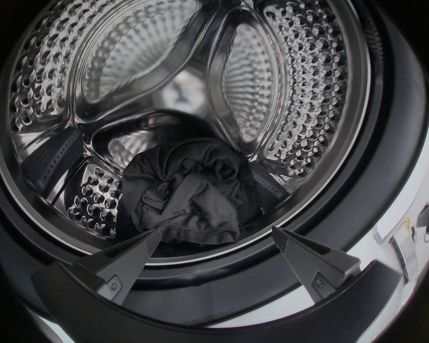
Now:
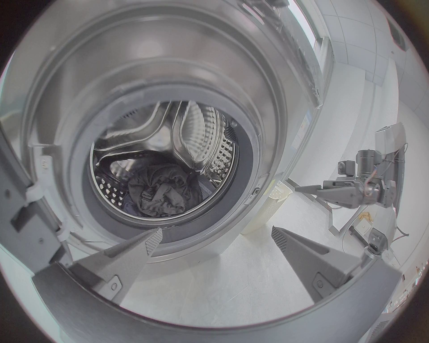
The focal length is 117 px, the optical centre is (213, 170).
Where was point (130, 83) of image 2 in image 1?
out of view
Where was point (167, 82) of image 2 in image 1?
out of view
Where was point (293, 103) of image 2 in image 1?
out of view
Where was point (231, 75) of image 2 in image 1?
out of view
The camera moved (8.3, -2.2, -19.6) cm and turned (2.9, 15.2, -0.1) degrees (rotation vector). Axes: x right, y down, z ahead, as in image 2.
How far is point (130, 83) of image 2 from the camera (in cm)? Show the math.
Match in image 1: out of view, so can't triangulate
Estimated depth ≈ 7.3 cm
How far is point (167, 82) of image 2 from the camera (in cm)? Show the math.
Match in image 1: out of view, so can't triangulate
Estimated depth ≈ 8.8 cm
